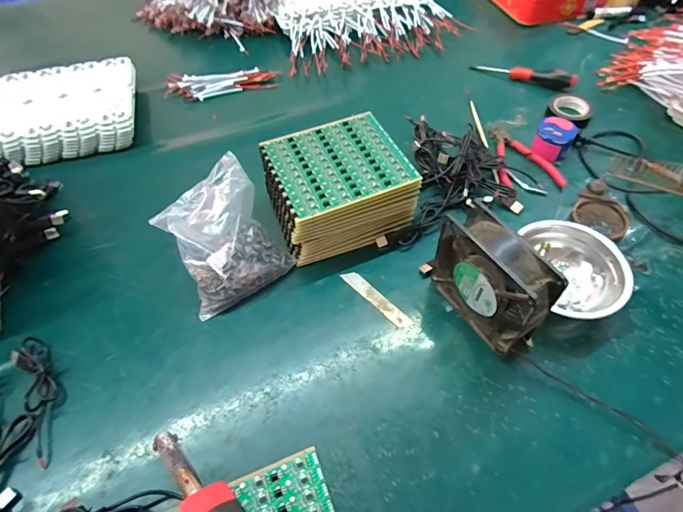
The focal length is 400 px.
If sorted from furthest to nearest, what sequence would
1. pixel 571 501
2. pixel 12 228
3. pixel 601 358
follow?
pixel 12 228 > pixel 601 358 > pixel 571 501

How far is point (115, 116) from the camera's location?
0.636 metres

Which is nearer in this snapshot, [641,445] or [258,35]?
[641,445]

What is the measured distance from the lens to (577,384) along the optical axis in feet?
1.287

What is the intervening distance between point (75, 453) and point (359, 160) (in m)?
0.411

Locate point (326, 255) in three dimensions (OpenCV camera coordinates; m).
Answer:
(-0.018, 0.000, 0.503)

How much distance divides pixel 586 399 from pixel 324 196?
1.116 feet

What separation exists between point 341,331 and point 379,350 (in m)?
0.047

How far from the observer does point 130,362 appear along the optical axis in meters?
0.440

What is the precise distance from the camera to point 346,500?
347mm

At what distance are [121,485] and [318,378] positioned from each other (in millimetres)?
196

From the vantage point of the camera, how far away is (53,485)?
373 millimetres

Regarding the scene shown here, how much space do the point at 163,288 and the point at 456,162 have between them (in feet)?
1.328

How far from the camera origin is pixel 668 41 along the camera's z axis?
1.844 ft

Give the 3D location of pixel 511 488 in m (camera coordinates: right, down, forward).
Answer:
(0.149, 0.204, 0.344)

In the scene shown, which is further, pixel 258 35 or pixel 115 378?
pixel 258 35

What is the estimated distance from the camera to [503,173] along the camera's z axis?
55.9 cm

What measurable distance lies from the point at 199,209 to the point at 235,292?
11.2 centimetres

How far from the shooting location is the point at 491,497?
1.115 ft

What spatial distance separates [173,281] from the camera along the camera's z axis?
0.501 metres

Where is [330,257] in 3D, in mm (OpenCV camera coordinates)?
(-13, 2, 508)

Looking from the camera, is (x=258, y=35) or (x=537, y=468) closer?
(x=537, y=468)

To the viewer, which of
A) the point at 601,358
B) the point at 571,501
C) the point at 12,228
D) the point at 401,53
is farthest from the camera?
the point at 401,53
